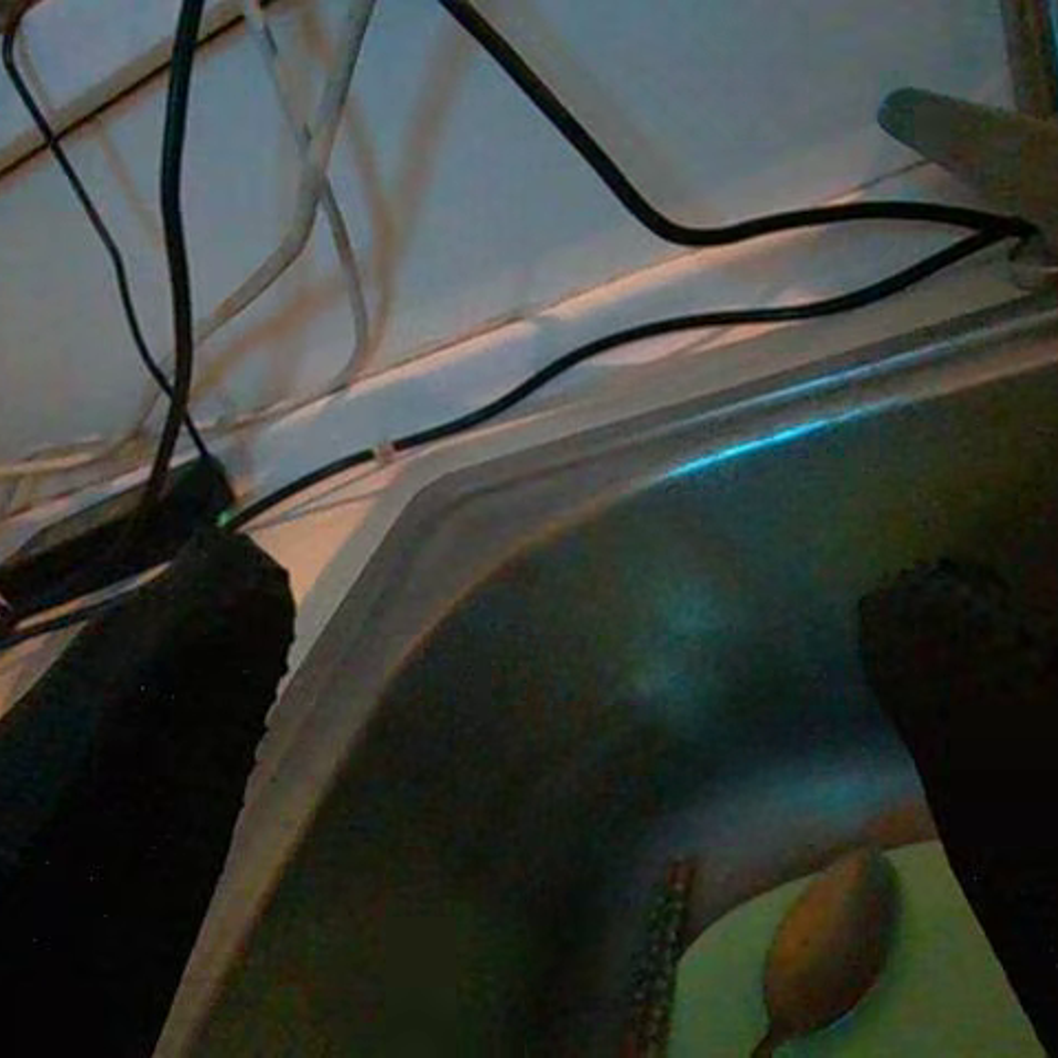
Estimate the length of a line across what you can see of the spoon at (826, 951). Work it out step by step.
True span ≈ 3.7 cm
Edges: (776, 927), (879, 978)
Span in pixels = √((879 − 776)² + (978 − 927)²) = 115 px
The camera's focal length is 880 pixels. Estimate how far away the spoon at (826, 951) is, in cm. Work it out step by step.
Distance from the camera = focal length × true span / span in pixels = 880 × 3.7 / 115 = 28.3 cm
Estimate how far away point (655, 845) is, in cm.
34.5
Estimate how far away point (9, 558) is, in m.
0.496
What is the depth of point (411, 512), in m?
0.375
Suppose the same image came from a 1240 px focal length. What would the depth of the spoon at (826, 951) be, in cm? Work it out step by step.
Distance from the camera = focal length × true span / span in pixels = 1240 × 3.7 / 115 = 39.9 cm
